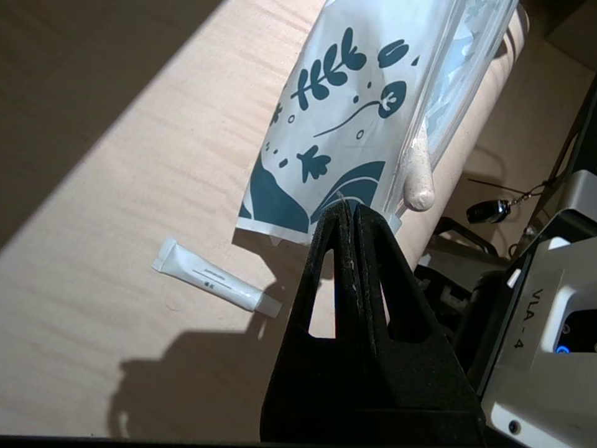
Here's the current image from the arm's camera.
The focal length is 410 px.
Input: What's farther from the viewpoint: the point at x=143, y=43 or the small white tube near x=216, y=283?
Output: the point at x=143, y=43
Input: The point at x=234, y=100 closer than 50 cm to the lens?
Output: yes
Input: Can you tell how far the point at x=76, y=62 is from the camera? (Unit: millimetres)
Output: 248 mm
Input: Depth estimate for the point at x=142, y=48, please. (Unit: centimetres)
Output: 25.8 cm
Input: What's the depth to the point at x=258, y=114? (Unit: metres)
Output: 0.261 m
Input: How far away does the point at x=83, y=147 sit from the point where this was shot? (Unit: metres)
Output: 0.235 m
